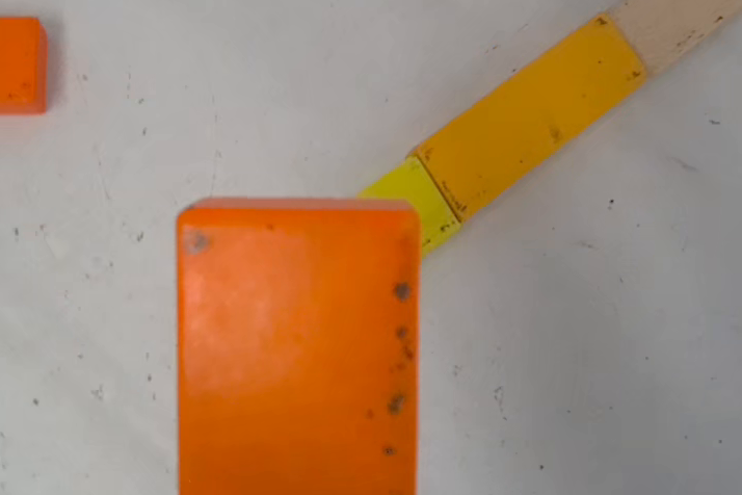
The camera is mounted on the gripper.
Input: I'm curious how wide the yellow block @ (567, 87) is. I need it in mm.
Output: Around 28 mm
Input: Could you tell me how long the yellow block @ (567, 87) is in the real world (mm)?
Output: Around 88 mm
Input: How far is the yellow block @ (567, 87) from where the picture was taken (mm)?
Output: Around 250 mm
